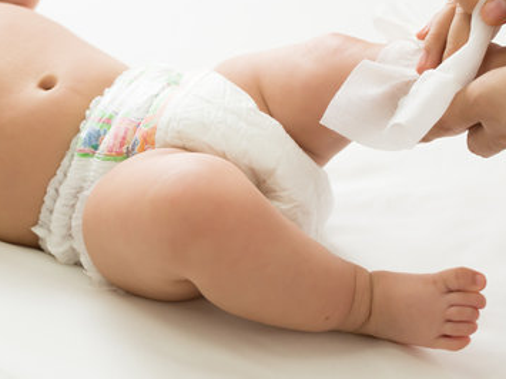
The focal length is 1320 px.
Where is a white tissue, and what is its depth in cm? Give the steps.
Location: (401, 89)
Opposite edges: (338, 133), (489, 26)
Apparent size = sqrt((489 - 338)**2 + (133 - 26)**2) = 185 px
Physical size ~ 12.4 cm
Distance from the camera = focal length * physical size / apparent size = 1320 * 12.4 / 185 = 88.5 cm
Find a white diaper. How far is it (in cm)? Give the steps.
Location: (187, 128)
Opposite edges: (62, 163), (295, 143)
Apparent size = sqrt((295 - 62)**2 + (163 - 143)**2) = 234 px
Physical size ~ 16.7 cm
Distance from the camera = focal length * physical size / apparent size = 1320 * 16.7 / 234 = 94.2 cm
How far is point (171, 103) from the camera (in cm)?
94.5
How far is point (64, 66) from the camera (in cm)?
100.9
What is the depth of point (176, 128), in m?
0.930
